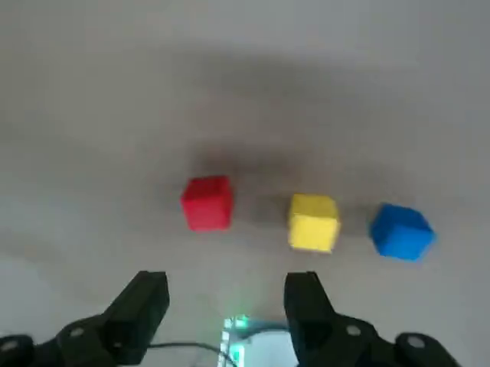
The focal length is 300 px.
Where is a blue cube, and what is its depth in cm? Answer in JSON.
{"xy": [401, 232], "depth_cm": 34.3}
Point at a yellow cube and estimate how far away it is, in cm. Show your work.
Position in the image: (312, 222)
Edge pixels: (310, 250), (317, 194)
Size in pixels = √((317 - 310)² + (250 - 194)²) = 56 px
Physical size ≈ 7.0 cm
Distance from the camera = focal length × physical size / size in pixels = 300 × 7.0 / 56 = 37.5 cm
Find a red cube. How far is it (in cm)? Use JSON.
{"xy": [207, 202], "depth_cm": 33.6}
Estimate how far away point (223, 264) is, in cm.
46.4
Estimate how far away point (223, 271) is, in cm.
47.2
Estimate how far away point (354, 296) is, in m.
0.484
